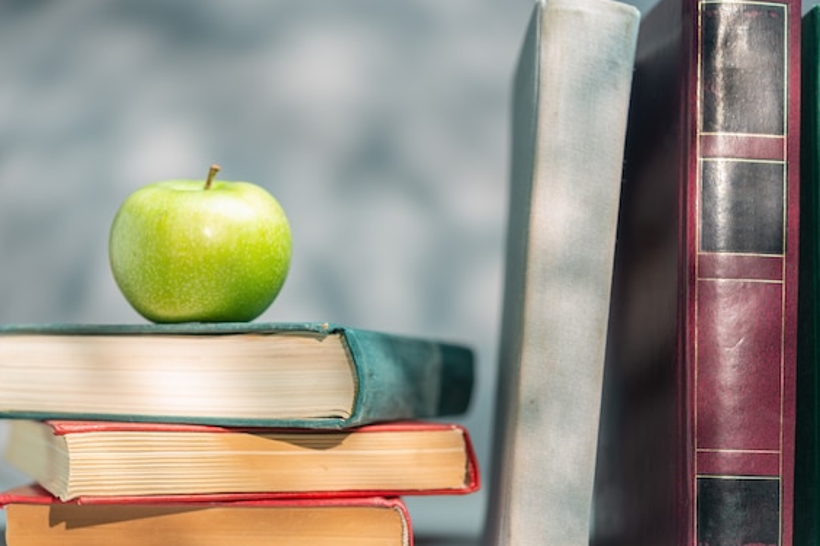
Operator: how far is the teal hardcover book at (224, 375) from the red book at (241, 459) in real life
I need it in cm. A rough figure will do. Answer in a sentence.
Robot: A string stretched from the red book at (241, 459) to the teal hardcover book at (224, 375) would measure 4 cm.
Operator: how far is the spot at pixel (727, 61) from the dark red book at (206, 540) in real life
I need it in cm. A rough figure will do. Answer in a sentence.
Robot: A string stretched from the dark red book at (206, 540) to the spot at pixel (727, 61) would measure 29 cm.
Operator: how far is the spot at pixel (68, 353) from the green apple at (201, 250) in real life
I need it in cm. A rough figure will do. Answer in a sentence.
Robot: A string stretched from the green apple at (201, 250) to the spot at pixel (68, 353) would measure 7 cm.
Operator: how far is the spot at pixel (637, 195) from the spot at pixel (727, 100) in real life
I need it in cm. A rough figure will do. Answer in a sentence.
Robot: A string stretched from the spot at pixel (727, 100) to the spot at pixel (637, 195) would measure 8 cm.
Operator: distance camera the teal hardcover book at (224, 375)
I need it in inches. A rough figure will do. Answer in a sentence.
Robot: From where the picture was taken, the teal hardcover book at (224, 375) is about 29 in away.
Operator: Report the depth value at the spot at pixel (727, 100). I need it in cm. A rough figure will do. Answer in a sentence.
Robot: The distance from the camera to the spot at pixel (727, 100) is 73 cm.
